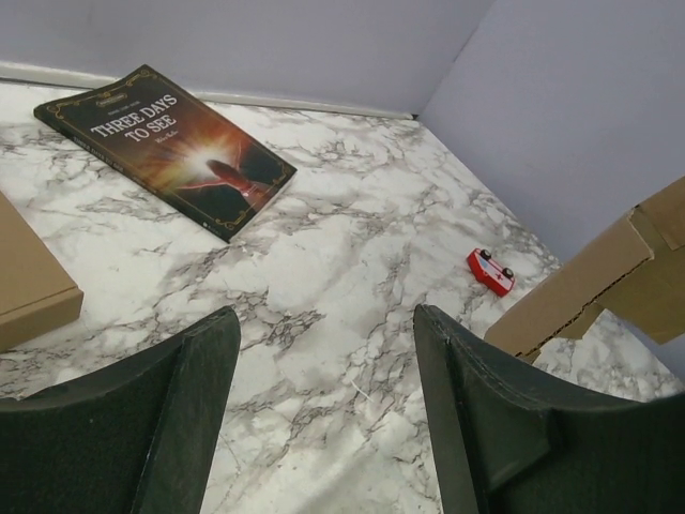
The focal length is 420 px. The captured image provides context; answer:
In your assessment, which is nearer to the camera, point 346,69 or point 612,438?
point 612,438

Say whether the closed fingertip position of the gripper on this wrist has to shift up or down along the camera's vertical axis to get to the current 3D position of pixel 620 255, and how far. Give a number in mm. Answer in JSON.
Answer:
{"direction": "up", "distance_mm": 22}

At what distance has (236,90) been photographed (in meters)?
0.589

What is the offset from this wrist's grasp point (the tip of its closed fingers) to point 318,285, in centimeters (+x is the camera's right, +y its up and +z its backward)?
(-2.0, -0.3, -25.8)

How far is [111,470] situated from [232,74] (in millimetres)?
592

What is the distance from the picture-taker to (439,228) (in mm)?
612

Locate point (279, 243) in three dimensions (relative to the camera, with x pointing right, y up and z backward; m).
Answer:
(-0.067, 0.019, -0.420)

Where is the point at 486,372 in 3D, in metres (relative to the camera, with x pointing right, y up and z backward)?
(0.029, -0.022, -0.086)

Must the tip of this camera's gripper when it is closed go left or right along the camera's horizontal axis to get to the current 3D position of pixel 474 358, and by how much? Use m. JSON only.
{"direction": "right", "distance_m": 0.036}

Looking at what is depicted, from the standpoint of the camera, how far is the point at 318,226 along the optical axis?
0.470 meters

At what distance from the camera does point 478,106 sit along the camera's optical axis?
33.61 inches

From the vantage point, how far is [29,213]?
1.007 ft

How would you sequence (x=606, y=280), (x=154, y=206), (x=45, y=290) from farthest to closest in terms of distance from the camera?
1. (x=154, y=206)
2. (x=45, y=290)
3. (x=606, y=280)

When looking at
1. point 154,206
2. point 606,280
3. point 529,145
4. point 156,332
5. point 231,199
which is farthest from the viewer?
point 529,145

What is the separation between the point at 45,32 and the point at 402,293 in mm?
445

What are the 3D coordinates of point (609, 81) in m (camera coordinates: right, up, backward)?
(0.443, 0.304, -0.699)

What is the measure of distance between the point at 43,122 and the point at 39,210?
4.41 inches

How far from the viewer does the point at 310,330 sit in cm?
36.6

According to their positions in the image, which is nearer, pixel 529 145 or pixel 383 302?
pixel 383 302

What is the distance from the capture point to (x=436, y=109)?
919mm

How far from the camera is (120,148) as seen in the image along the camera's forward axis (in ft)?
1.266

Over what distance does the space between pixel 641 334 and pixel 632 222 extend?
0.643 metres

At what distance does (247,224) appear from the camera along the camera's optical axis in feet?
1.362

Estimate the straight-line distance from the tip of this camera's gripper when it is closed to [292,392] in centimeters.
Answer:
18.9

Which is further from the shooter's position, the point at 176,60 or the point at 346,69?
the point at 346,69

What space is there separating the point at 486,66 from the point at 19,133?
2.571ft

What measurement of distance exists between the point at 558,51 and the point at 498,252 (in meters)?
0.394
